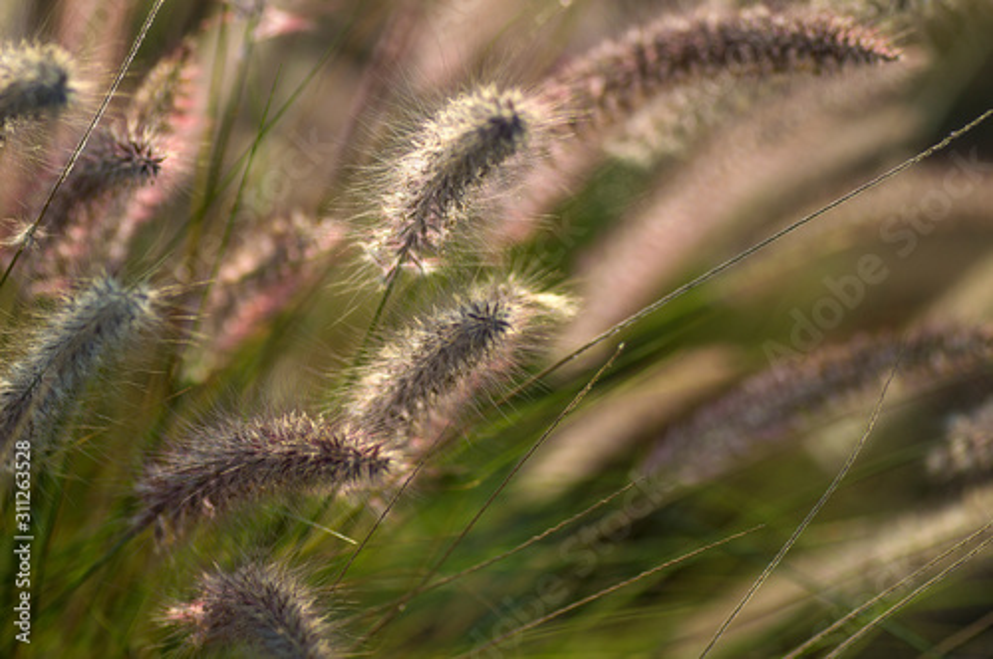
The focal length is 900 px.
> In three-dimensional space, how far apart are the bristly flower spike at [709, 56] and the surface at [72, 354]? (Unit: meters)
They're about 0.244 m apart.
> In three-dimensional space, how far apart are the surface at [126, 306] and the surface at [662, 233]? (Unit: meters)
They're about 0.219 m apart.
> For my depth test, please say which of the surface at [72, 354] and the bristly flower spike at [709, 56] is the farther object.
The bristly flower spike at [709, 56] is further.
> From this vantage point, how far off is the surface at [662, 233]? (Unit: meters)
Depth: 0.390 m.
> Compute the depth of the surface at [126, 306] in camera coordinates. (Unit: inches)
11.2 in from the camera.
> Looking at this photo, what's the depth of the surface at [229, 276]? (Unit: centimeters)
It's 36.3 cm away.
